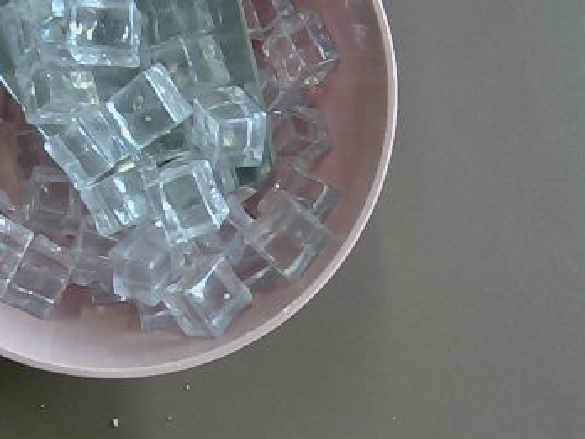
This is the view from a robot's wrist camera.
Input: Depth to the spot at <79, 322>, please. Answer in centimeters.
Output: 30.9
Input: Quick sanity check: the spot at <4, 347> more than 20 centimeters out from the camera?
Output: yes
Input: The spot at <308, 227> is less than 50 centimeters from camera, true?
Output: yes
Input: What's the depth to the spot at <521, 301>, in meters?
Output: 0.375
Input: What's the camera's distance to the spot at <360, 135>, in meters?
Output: 0.301
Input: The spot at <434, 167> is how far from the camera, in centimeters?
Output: 37.6
